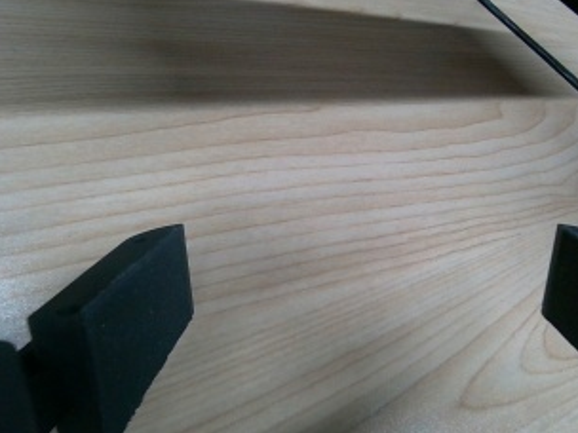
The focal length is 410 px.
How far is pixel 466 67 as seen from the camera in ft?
0.944

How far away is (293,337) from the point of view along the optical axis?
129 millimetres

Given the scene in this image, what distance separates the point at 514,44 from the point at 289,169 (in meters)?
0.297

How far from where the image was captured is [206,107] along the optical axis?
0.181m

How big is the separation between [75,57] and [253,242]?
0.357 feet

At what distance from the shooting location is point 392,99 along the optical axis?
23.0 centimetres

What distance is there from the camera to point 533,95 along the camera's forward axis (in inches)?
11.58

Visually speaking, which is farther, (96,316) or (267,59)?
(267,59)

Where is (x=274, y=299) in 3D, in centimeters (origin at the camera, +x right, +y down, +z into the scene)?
(-0.4, 2.7, 13.5)

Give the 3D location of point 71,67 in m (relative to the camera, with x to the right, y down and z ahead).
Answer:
(-0.086, -0.059, 0.172)

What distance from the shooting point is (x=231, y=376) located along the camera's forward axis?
11.7cm

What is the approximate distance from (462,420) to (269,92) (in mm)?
160

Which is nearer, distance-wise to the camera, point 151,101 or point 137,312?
point 137,312

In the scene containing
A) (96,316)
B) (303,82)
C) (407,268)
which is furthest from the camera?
(303,82)

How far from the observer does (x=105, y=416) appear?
0.211ft

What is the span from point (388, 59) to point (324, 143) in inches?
4.17

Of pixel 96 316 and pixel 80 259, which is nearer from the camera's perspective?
pixel 96 316

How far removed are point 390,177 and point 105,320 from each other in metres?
0.149

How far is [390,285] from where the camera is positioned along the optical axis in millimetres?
152

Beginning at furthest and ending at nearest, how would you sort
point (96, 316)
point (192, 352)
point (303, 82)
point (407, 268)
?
point (303, 82), point (407, 268), point (192, 352), point (96, 316)

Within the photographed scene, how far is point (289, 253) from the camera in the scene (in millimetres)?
148

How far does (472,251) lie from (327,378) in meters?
0.092

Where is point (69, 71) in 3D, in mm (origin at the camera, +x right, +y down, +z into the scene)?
(-86, -57, 171)
